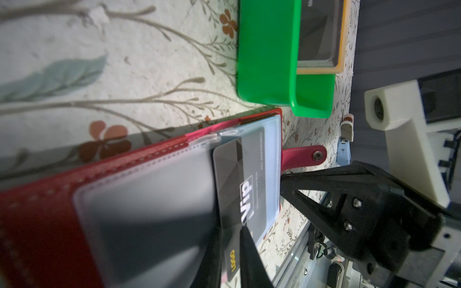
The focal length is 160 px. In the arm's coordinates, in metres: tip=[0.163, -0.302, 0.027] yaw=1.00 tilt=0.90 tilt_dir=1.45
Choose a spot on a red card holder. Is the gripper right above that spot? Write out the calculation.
Red card holder: pixel (45, 253)
Spot straight below the gripper: (225, 235)
Gap right in the image ≈ -0.068 m
Gap up in the image ≈ 0.029 m (measured in the arm's xy plane; from this camera angle, the point appears below the landing spot)
Image right, in the arm's axes = (cos(yaw), sin(yaw)) = (cos(1.00), sin(1.00)) = (0.540, 0.841)
Image up, in the arm's axes = (-sin(yaw), cos(yaw)) = (-0.841, 0.540)
Move = gap right * image right + gap up * image up = -0.068 * (0.540, 0.841) + 0.029 * (-0.841, 0.540) = (-0.061, -0.042) m
Target = tip + move = (0.163, -0.302) + (-0.061, -0.042) = (0.102, -0.344) m
Length of the move = sqrt((-0.061)^2 + (-0.042)^2) = 0.074 m
Lined up (within 0.02 m)? 0.074 >= 0.02, so no
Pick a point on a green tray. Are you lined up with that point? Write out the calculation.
Green tray: pixel (269, 83)
Spot straight below the gripper: (225, 235)
Gap right in the image ≈ 0.013 m
Gap up in the image ≈ 0.081 m
Image right, in the arm's axes = (cos(yaw), sin(yaw)) = (cos(1.00), sin(1.00)) = (0.540, 0.841)
Image up, in the arm's axes = (-sin(yaw), cos(yaw)) = (-0.841, 0.540)
Move = gap right * image right + gap up * image up = 0.013 * (0.540, 0.841) + 0.081 * (-0.841, 0.540) = (-0.061, 0.055) m
Target = tip + move = (0.163, -0.302) + (-0.061, 0.055) = (0.102, -0.247) m
Length of the move = sqrt((-0.061)^2 + 0.055^2) = 0.082 m
Lined up (within 0.02 m)? 0.082 >= 0.02, so no
